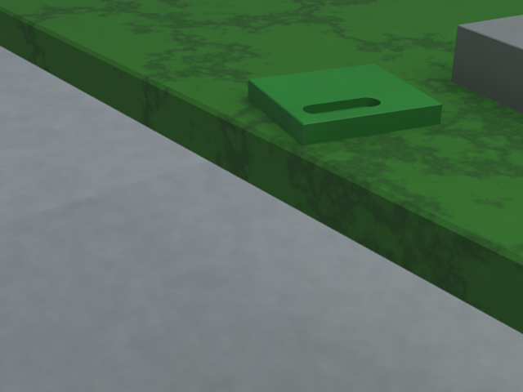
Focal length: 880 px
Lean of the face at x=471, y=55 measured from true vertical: 0°
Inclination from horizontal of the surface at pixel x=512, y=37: 0°
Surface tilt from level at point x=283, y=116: 90°
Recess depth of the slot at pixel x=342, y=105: 5mm
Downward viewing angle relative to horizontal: 27°
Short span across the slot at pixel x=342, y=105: 12mm
